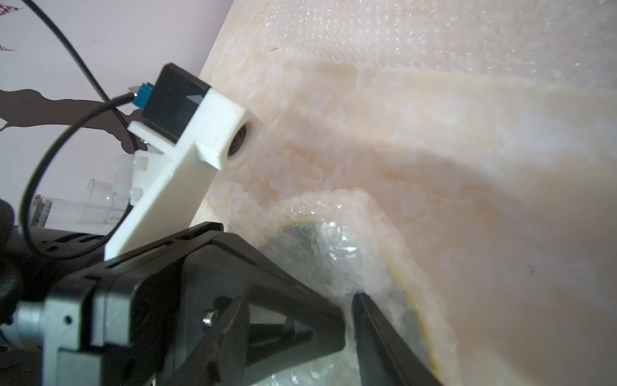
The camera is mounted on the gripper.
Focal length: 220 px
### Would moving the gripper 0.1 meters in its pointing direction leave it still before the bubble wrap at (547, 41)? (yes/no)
No.

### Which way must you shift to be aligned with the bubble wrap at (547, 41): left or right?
right

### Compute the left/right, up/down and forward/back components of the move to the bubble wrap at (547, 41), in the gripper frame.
0.139 meters to the right / 0.103 meters up / 0.084 meters forward.

